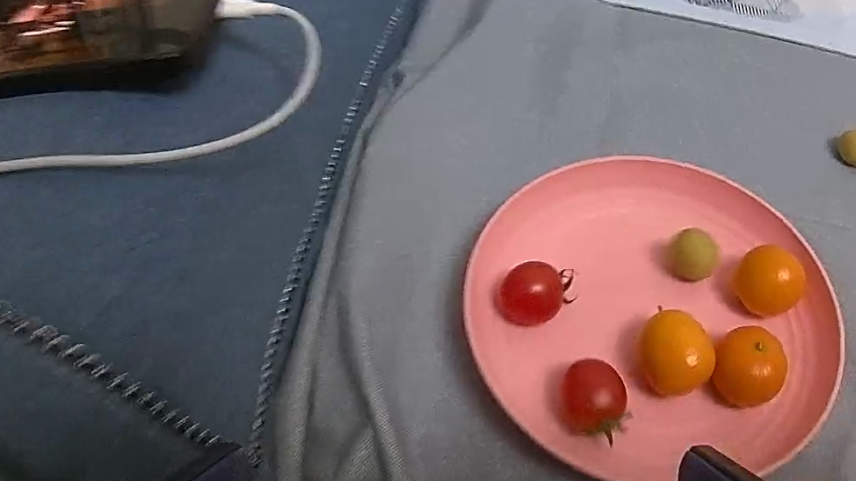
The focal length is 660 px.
Of the two sideways gaps around the red tomato at pixel (592, 389), is the gap to the left border the larger one?
=> yes
If this image were rotated 180 degrees, on which side of the red tomato at pixel (592, 389) would the phone be, right or left?
=> right
Turning the camera which way, right or left, would succeed in moving the phone toward the centre of the frame?
=> left
Bucketing x into two bins where bin 0 is the right half, which does the part of the blue cushion at pixel (60, 329) fall in, column 1 or column 0?
=> column 1
